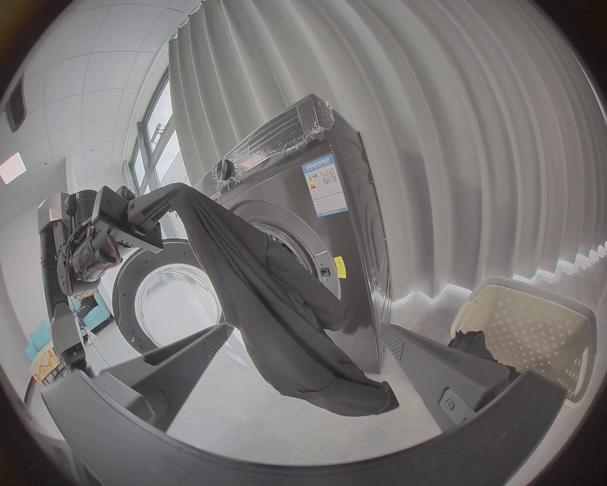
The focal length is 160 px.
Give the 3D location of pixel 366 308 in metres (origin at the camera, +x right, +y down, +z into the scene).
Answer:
(0.151, 0.158, 0.368)

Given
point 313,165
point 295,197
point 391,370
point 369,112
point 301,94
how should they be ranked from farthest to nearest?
point 301,94 > point 369,112 > point 391,370 > point 295,197 > point 313,165

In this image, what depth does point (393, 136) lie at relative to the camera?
561 mm

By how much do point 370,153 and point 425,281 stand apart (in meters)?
0.652

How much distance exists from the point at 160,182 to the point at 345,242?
293.6cm

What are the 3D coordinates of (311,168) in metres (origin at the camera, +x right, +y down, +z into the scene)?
(0.016, -0.143, 0.299)

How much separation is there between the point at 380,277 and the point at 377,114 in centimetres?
64.4

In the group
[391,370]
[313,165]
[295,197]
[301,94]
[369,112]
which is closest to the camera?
[313,165]

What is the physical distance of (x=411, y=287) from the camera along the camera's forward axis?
0.751m

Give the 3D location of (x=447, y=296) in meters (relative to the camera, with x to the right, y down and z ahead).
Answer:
(0.735, 0.273, 0.647)

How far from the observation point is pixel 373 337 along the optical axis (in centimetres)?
39.5

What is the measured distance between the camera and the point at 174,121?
93.6 cm

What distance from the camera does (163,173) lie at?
1825 millimetres

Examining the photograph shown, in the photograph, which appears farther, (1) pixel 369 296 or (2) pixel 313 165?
(1) pixel 369 296

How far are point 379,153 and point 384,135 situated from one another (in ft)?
0.299

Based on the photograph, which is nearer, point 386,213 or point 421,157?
point 421,157

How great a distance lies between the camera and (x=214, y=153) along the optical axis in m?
0.937

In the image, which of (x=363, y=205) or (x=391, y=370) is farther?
(x=391, y=370)

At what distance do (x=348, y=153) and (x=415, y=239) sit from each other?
573 millimetres

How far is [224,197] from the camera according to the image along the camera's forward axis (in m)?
0.453

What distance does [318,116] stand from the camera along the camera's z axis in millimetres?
249

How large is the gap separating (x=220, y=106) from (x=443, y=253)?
1.485 m

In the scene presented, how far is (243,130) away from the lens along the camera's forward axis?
31.08 inches
